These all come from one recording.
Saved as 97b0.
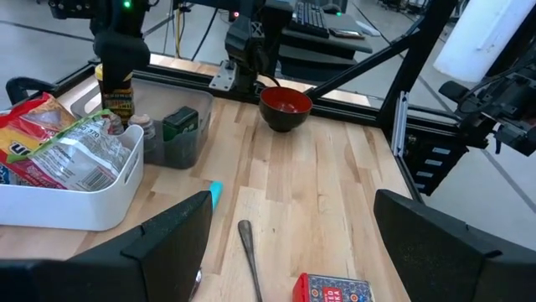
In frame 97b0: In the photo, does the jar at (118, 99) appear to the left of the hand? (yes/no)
yes
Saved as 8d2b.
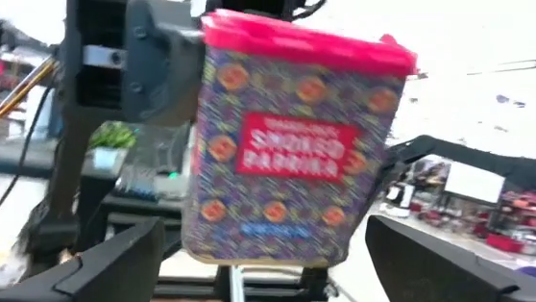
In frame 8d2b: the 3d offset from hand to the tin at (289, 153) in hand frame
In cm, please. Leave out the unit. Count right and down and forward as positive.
(+0.6, -2.8, -0.3)
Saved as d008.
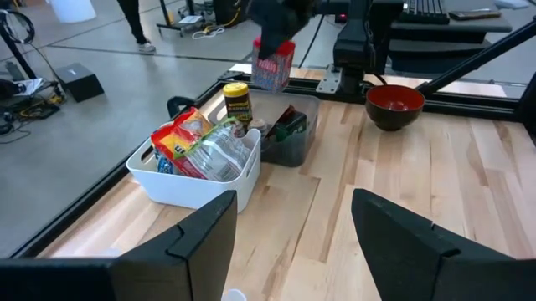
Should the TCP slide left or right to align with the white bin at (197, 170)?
left
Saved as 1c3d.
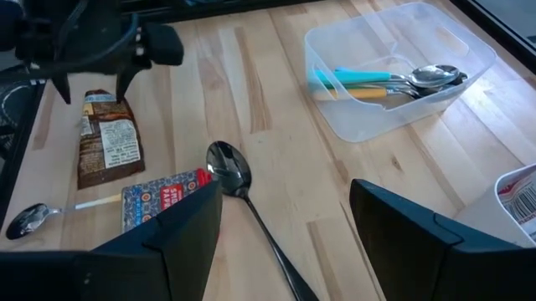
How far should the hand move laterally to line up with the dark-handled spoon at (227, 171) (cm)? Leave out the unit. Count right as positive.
-5.4
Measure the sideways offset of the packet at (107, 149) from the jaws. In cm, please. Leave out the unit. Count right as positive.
-20.4
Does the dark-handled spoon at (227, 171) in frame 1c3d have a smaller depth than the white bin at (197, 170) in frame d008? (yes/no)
yes
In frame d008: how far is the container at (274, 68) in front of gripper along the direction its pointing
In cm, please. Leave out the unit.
38.6
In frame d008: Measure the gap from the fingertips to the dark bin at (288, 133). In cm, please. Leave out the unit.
36.3
